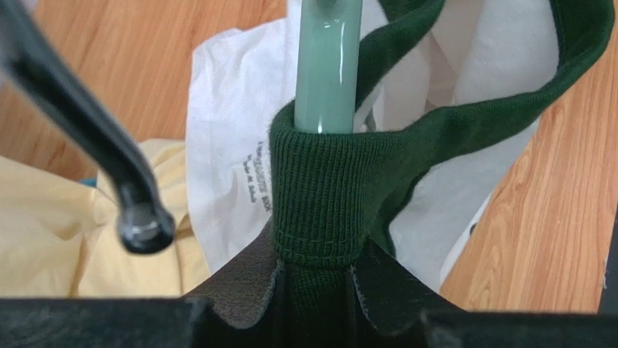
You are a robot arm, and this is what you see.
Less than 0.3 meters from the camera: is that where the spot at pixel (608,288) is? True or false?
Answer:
false
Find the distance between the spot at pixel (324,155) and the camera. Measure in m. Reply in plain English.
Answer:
Relative to the camera, the spot at pixel (324,155) sits at a depth of 0.095 meters.
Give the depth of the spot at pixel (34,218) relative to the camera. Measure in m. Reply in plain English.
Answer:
Seen from the camera, the spot at pixel (34,218) lies at a depth of 0.410 meters.
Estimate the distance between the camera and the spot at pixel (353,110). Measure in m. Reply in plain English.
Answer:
The distance from the camera to the spot at pixel (353,110) is 0.104 meters.
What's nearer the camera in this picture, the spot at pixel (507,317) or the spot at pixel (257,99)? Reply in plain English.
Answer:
Of the spot at pixel (257,99) and the spot at pixel (507,317), the one nearer the lens is the spot at pixel (507,317).
